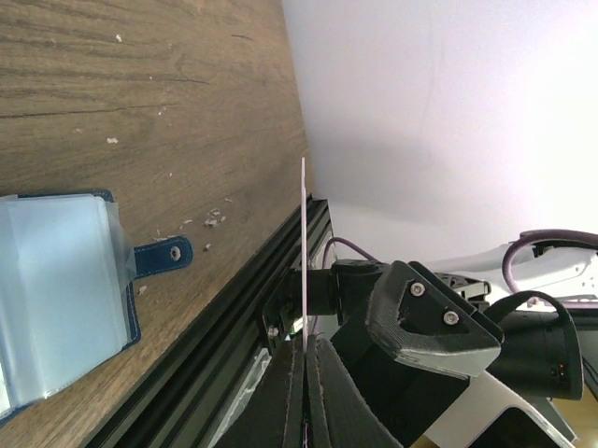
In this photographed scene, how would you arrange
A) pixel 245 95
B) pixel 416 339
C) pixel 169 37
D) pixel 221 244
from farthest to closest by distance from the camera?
pixel 245 95, pixel 221 244, pixel 169 37, pixel 416 339

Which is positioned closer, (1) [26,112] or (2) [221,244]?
(1) [26,112]

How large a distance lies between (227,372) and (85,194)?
219 mm

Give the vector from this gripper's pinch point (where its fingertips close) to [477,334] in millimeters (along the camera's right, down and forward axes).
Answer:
(82, 16, 77)

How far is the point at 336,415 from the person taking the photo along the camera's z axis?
5.6 cm

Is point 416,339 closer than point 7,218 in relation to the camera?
Yes

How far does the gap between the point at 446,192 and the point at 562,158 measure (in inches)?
7.88

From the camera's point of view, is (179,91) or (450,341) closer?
(450,341)

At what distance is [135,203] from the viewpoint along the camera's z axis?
0.860ft

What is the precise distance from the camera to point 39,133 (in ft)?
0.651

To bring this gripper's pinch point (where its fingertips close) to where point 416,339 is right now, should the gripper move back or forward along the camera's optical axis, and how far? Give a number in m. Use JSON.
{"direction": "forward", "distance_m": 0.050}

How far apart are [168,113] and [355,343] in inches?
9.35

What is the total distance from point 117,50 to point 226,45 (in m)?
0.184

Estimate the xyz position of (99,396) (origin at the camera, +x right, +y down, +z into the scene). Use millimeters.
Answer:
(-123, 102, 219)

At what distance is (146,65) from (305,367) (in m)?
0.289

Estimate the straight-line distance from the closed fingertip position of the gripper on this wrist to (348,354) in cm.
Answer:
11.9

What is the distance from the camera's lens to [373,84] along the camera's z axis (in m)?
0.672

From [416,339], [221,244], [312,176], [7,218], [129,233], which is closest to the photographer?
[416,339]

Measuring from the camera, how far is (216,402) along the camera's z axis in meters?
0.332

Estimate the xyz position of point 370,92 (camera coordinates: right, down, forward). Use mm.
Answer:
(126, -250, 678)

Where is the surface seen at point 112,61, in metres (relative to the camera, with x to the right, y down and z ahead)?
(-0.133, -0.116, 0.253)

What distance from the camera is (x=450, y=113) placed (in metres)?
0.658

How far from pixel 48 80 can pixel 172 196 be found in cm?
11.8

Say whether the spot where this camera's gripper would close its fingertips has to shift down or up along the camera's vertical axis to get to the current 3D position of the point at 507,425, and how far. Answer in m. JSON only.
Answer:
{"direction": "down", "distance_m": 0.060}

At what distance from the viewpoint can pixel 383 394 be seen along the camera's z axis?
194mm

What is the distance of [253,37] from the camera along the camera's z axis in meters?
0.491

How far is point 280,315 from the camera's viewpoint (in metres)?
0.462
